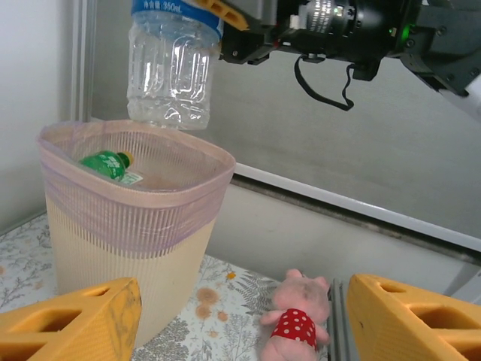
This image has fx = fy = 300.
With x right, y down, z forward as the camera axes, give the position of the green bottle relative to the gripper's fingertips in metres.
(-0.206, -0.060, 0.377)

